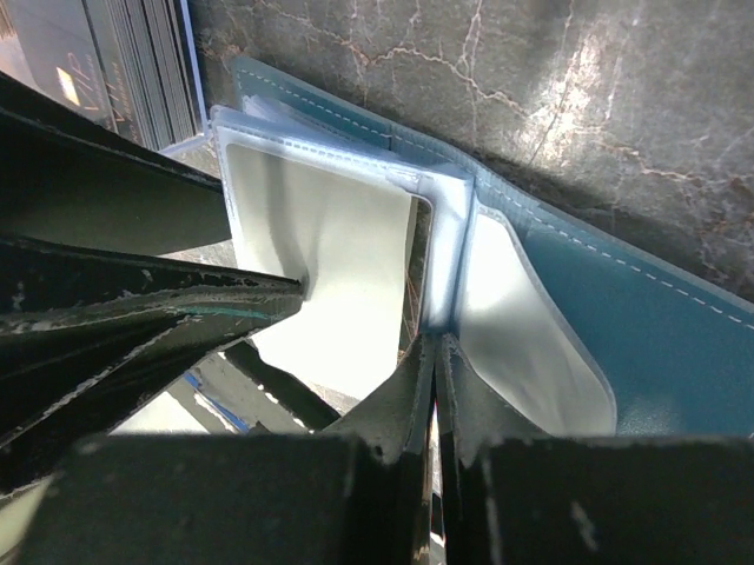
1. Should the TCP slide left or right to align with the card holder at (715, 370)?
Right.
